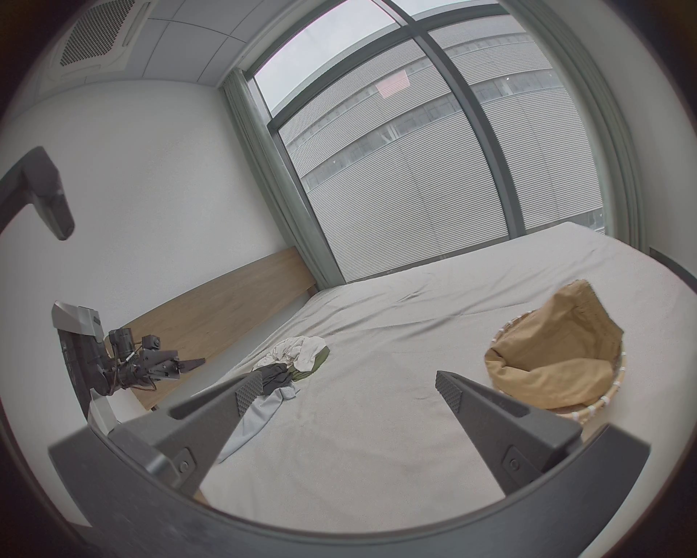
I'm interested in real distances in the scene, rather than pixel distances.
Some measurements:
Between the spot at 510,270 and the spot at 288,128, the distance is 1951 millimetres.
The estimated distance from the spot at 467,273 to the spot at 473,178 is 707 millimetres.
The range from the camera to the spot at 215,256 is 1092 millimetres.
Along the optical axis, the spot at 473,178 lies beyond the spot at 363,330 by 244 millimetres.
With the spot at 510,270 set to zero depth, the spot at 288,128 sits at 754 millimetres.
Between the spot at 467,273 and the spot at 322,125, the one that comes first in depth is the spot at 467,273.
